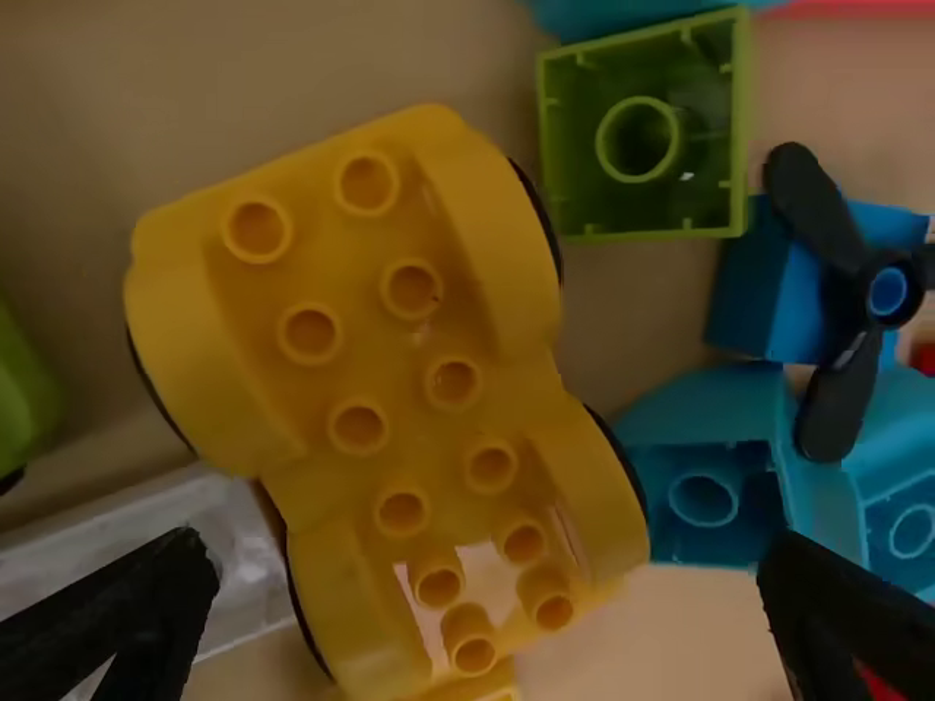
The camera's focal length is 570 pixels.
the black propeller seen at (836,329) distance (gripper tips): 81 mm
TCP correction for the green block seen at (643,130): right: 27 mm, up: 65 mm
remaining stroke from fingertips to the green block seen at (643,130): 33 mm
